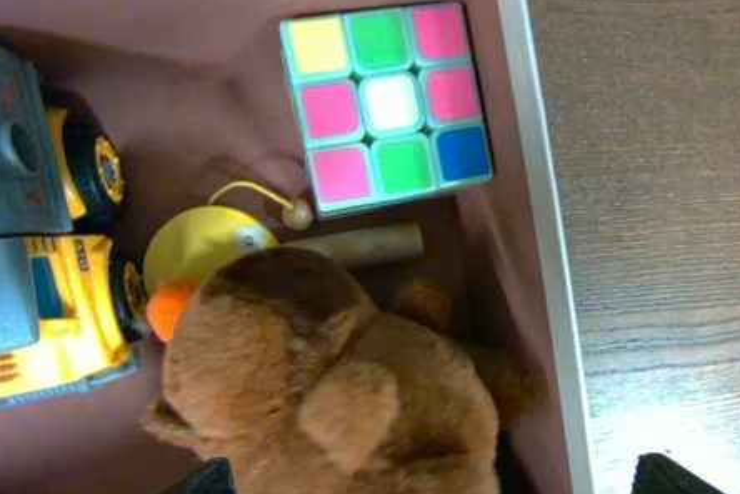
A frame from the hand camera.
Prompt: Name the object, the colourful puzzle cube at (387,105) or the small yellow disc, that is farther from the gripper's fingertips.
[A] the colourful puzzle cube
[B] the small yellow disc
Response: [B] the small yellow disc

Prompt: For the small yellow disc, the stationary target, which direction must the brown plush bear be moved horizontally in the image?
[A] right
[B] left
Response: [B] left

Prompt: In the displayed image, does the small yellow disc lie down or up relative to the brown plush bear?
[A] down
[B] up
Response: [B] up

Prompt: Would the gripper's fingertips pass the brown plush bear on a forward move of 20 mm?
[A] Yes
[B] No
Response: [B] No

